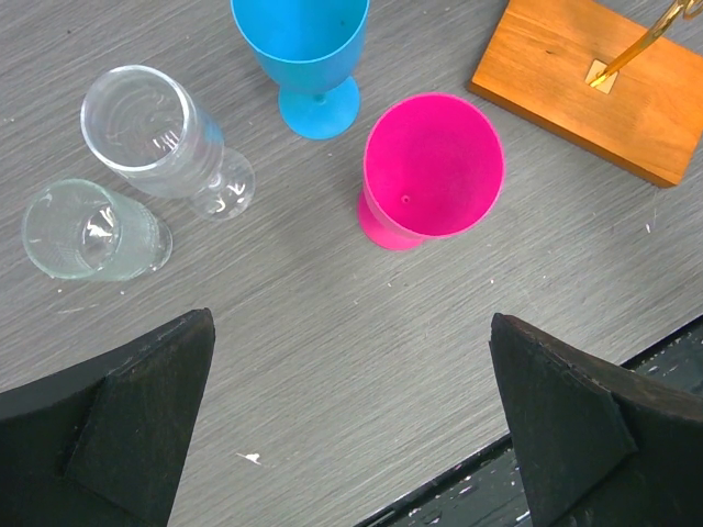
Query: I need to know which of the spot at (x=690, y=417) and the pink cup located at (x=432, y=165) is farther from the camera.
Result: the pink cup located at (x=432, y=165)
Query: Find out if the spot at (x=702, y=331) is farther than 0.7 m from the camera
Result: no
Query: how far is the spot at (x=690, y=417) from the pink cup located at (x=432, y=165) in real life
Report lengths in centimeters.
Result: 29.9 cm
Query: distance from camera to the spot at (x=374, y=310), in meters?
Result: 0.432 m
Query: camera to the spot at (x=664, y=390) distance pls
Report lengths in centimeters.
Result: 8.4 cm
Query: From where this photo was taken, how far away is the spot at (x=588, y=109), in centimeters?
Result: 42.3 cm
